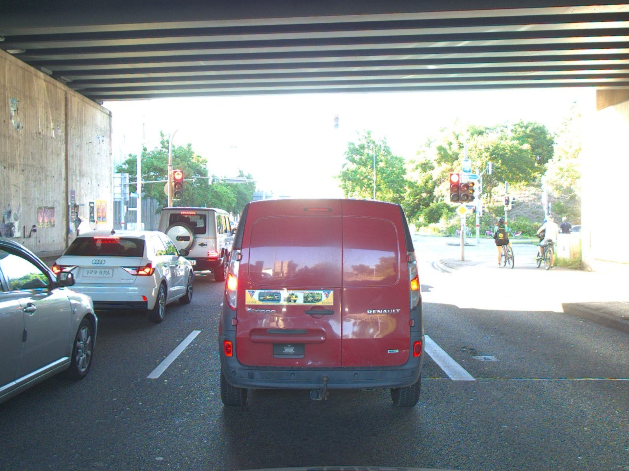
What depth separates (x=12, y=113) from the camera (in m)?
13.4

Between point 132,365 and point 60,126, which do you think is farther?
point 60,126

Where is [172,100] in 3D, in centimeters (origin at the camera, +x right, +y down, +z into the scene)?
(-439, -399, 1969)

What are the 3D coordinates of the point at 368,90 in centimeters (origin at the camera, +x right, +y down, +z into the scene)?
(159, -411, 1876)

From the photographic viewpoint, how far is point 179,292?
1144cm

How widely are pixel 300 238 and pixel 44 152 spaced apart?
11.8 m

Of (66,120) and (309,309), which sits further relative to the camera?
(66,120)

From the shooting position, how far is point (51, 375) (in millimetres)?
5642

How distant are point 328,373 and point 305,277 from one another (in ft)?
2.42

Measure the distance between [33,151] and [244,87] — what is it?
6127 mm

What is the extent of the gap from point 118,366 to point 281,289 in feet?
9.15

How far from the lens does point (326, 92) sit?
18902 mm

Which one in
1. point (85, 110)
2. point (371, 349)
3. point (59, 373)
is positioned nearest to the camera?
point (371, 349)

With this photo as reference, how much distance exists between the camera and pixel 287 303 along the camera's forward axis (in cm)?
505

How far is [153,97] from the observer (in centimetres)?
1951

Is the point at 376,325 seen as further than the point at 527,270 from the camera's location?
No

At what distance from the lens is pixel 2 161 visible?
13.0 metres

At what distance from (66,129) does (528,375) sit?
13629 mm

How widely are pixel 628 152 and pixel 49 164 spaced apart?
15.0m

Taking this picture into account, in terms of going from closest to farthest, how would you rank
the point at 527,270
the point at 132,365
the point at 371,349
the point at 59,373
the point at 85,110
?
the point at 371,349, the point at 59,373, the point at 132,365, the point at 85,110, the point at 527,270

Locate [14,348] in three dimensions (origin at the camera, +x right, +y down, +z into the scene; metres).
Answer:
(-2.21, 0.79, 4.72)

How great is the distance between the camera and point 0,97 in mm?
12875

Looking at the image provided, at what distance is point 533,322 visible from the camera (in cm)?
1057
